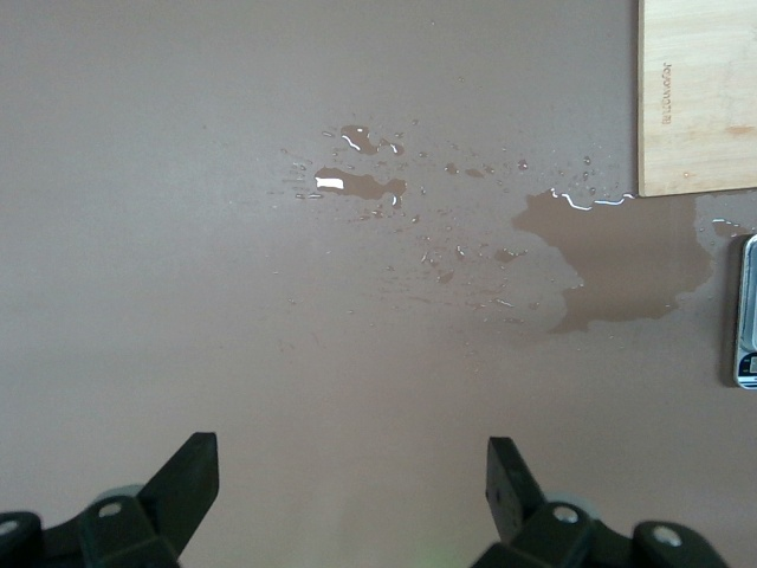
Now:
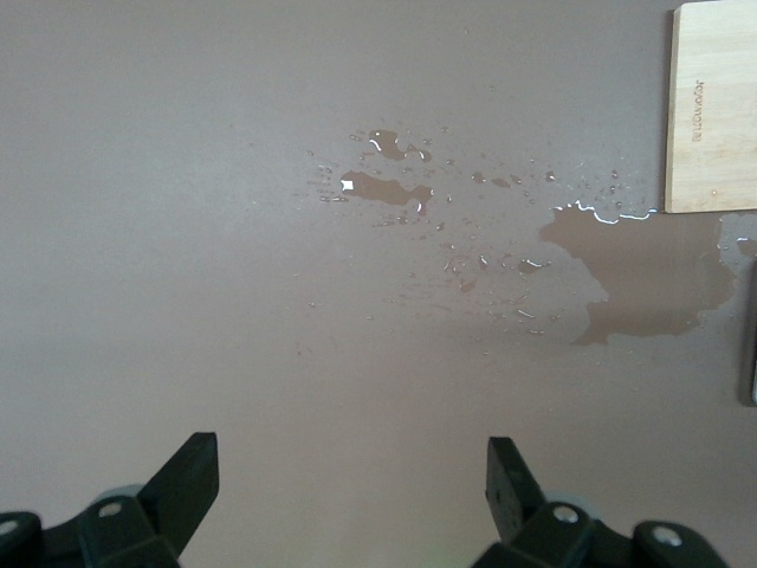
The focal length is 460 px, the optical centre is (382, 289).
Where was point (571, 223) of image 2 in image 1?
[546, 210]
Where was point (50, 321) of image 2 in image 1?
[35, 327]
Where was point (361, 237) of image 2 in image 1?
[337, 232]
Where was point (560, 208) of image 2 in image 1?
[534, 196]
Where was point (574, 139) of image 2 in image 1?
[545, 126]
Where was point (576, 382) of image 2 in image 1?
[558, 369]
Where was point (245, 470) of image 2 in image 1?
[234, 468]
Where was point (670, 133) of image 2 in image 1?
[640, 116]
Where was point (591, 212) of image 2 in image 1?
[565, 199]
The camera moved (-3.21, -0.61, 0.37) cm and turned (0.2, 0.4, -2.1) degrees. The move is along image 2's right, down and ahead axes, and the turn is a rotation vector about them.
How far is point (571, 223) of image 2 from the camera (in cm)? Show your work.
Match in image 1: (546, 210)
Lens distortion: small
With the camera's turn undone = (546, 210) rotated by (-0.2, -0.4, 2.1) degrees = (545, 218)
Disparity in x = 545 − 571 = -26 px
Pixels from centre = 545 − 382 = 163 px
Depth = (focal length × move right − pixels from centre × move ahead) / disparity = (460 × (-3.21) − 163 × 0.37) / (-26) = (-1476.6 − 60.31) / (-26) = -1536.91 / (-26) = 59.1 cm
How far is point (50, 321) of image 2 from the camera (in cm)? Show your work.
Match in image 1: (35, 327)
Lens distortion: small
With the camera's turn undone = (35, 327) rotated by (-0.2, -0.4, 2.1) degrees = (29, 316)
Disparity in x = 29 − 50 = -21 px
Pixels from centre = 29 − 382 = -353 px
Depth = (focal length × move right − pixels from centre × move ahead) / disparity = (460 × (-3.21) − (-353) × 0.37) / (-21) = (-1476.6 − (-130.61)) / (-21) = -1345.99 / (-21) = 64.1 cm
